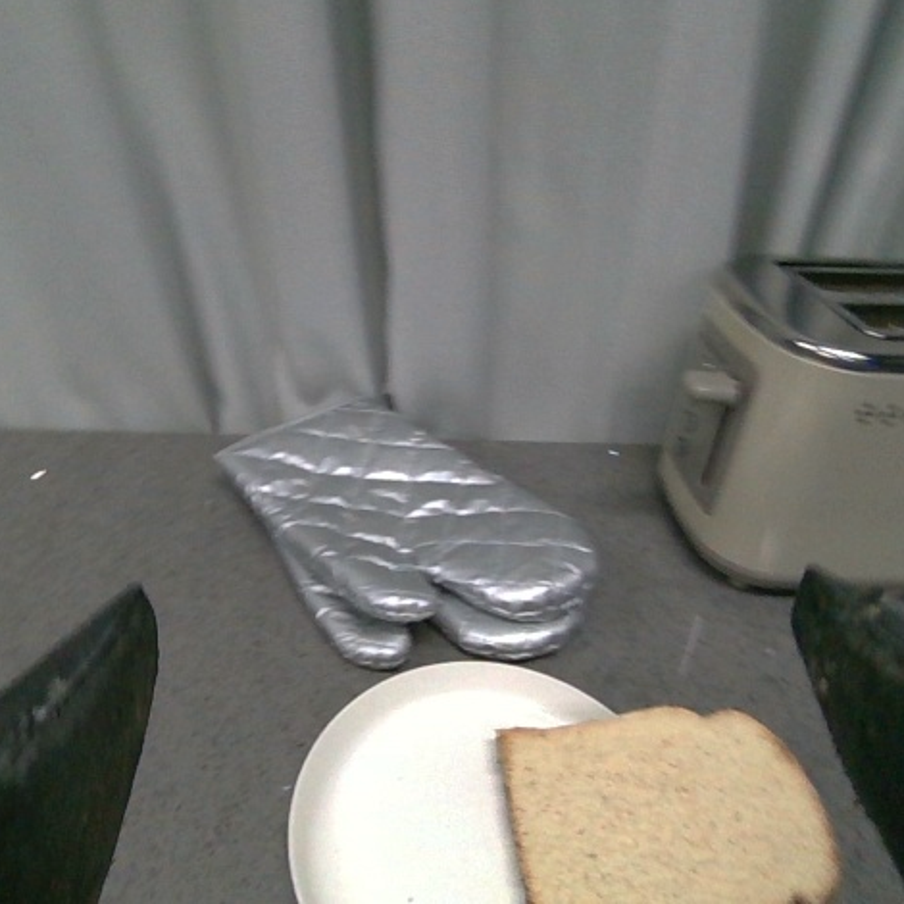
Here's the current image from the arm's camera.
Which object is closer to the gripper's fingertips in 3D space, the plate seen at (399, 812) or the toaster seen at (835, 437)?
The plate.
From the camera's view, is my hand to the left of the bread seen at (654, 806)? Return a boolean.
True
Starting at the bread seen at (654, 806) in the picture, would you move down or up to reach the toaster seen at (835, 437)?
Up.
